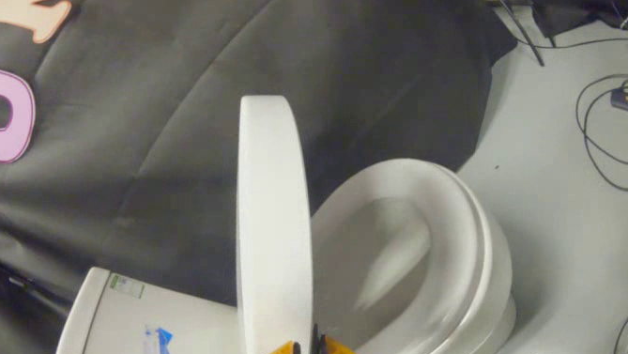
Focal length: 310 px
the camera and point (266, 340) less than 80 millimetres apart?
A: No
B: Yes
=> A: No
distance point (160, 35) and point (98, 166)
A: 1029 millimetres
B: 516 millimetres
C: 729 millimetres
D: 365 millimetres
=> D: 365 millimetres
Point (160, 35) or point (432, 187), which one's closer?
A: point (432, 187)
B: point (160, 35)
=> A: point (432, 187)
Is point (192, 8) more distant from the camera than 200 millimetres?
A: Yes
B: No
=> A: Yes
